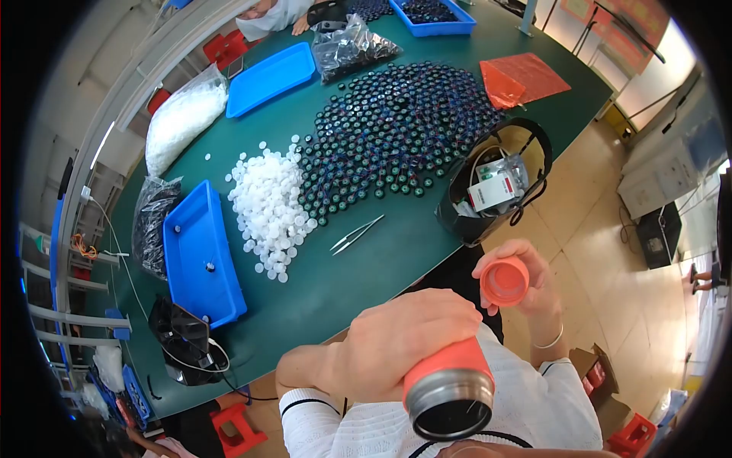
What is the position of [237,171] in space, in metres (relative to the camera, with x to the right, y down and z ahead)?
(-0.380, -0.146, 0.532)

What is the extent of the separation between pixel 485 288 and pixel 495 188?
6.43 inches

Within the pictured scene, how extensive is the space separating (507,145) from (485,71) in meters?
0.305

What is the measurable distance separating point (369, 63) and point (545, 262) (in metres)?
0.649

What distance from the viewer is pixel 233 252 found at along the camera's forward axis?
1.562ft

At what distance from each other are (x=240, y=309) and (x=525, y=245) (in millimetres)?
513

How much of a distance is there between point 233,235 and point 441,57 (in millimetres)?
743

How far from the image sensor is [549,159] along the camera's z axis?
285 mm

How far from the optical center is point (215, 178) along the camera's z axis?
0.550 meters

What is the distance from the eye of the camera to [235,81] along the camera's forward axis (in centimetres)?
64.4

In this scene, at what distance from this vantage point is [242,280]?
458mm

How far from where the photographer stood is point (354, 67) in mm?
553

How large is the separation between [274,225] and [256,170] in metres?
0.168

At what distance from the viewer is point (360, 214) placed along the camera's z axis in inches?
18.38

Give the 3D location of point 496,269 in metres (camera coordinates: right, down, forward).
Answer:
(0.123, 0.045, 0.220)

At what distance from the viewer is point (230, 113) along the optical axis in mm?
578

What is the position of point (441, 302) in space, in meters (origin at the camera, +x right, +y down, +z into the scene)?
(0.040, 0.049, 0.142)

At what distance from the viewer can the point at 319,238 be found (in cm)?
46.4
